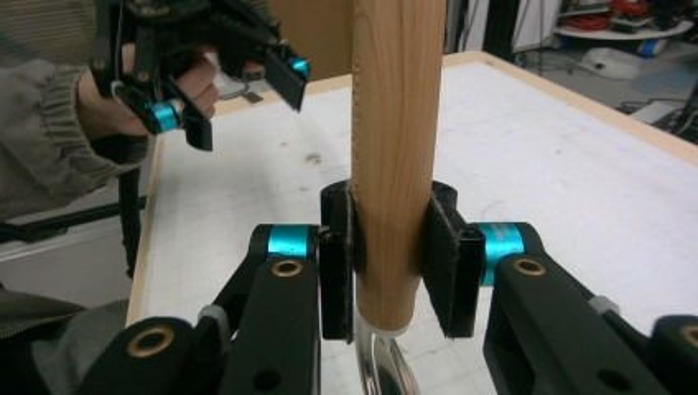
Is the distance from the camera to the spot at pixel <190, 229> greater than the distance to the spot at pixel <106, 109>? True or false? True.
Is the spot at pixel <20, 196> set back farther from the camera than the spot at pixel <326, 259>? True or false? True.
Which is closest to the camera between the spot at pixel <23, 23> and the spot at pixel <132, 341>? The spot at pixel <132, 341>.
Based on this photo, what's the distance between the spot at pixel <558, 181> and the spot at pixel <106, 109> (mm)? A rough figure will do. About 401 millimeters.
